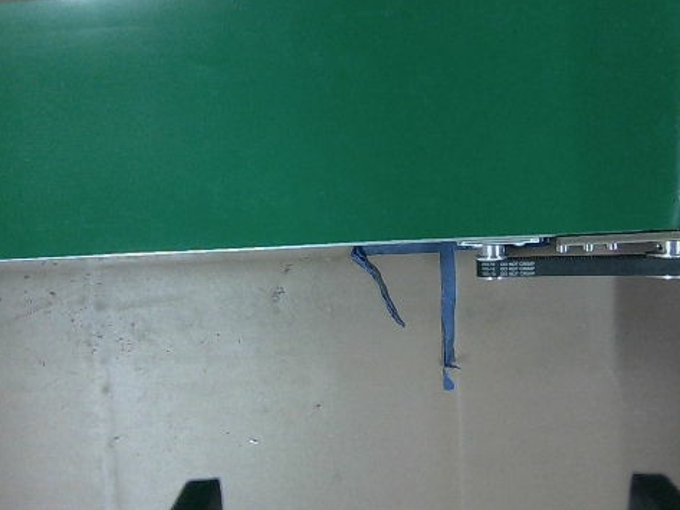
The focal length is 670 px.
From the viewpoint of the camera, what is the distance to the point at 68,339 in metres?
0.49

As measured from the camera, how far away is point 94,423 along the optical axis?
493mm

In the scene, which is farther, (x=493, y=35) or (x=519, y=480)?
(x=519, y=480)

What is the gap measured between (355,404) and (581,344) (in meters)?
0.16

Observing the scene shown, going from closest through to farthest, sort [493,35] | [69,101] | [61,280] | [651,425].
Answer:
[493,35]
[69,101]
[651,425]
[61,280]

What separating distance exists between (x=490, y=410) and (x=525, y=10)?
26.4 cm

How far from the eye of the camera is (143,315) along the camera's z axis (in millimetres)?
482

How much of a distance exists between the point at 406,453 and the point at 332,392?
2.66 inches

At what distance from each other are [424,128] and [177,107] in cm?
14.5

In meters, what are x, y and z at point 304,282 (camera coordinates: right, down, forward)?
(-0.025, 0.019, 0.469)

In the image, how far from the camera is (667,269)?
0.37m

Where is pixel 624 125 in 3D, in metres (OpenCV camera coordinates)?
(0.162, -0.074, 0.374)

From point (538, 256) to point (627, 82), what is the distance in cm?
11.1

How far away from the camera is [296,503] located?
48.5cm

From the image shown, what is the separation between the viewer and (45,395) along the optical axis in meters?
0.49

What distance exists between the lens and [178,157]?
1.304ft

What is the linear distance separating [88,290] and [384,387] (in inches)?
8.69

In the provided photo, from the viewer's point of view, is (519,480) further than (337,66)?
Yes

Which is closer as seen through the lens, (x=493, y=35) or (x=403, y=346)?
(x=493, y=35)

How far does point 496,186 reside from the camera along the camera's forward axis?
0.38 metres

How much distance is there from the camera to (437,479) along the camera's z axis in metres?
0.47

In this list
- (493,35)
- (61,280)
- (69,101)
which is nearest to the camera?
(493,35)

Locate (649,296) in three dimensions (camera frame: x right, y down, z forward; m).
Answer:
(0.211, 0.029, 0.448)
